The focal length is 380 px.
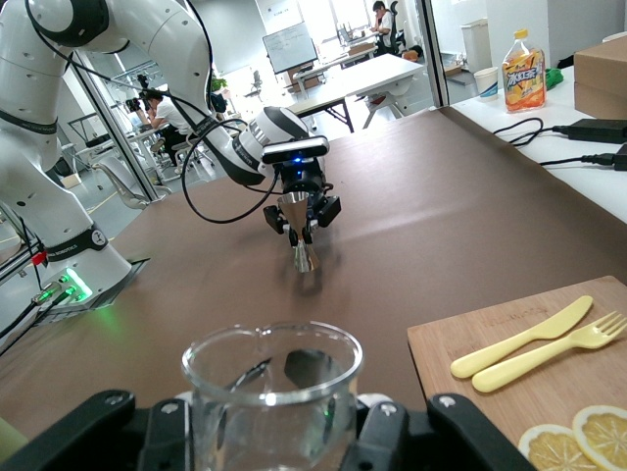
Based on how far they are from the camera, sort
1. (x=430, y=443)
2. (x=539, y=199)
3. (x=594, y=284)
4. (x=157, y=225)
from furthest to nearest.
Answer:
1. (x=157, y=225)
2. (x=539, y=199)
3. (x=594, y=284)
4. (x=430, y=443)

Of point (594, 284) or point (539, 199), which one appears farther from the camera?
point (539, 199)

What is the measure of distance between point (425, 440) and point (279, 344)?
69 millimetres

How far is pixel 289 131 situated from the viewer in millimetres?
742

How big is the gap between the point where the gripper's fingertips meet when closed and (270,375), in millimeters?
27

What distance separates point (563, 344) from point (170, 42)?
2.410 ft

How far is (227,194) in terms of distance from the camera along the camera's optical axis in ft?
4.140

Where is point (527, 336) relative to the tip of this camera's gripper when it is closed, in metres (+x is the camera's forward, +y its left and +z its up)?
(0.223, -0.228, -0.042)

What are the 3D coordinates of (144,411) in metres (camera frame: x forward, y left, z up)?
(0.113, 0.052, -0.053)

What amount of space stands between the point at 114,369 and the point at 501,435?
660 millimetres

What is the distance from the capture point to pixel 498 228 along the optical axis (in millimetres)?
604

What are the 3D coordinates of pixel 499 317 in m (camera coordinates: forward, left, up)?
(0.427, -0.207, -0.091)

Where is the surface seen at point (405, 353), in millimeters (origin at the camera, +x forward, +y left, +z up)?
(449, -106, -138)

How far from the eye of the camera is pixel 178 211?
127.4 cm

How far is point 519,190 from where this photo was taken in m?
0.679

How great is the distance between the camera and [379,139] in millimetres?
1239

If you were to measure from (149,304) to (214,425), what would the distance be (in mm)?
737

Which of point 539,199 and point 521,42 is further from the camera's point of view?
point 521,42

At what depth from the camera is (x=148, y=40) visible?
26.42 inches

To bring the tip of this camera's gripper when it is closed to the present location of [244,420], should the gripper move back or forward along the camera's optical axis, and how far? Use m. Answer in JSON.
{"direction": "back", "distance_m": 0.062}

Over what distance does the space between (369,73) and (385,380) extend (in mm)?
2800

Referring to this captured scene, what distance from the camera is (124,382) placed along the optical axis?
575mm

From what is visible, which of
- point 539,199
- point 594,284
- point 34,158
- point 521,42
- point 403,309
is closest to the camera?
point 594,284

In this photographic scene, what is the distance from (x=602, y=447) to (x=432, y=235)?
15.78 inches

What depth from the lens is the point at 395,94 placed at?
2382 millimetres

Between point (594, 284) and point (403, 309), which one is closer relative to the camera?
point (594, 284)

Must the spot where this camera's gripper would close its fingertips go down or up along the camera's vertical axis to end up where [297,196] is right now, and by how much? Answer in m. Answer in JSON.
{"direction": "up", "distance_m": 0.120}
